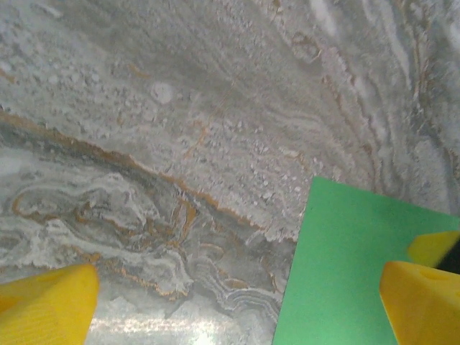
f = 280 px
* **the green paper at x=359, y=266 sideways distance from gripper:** right 9.3 cm
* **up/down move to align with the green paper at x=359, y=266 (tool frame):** down 8.4 cm
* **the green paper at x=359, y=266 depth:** 21.3 cm
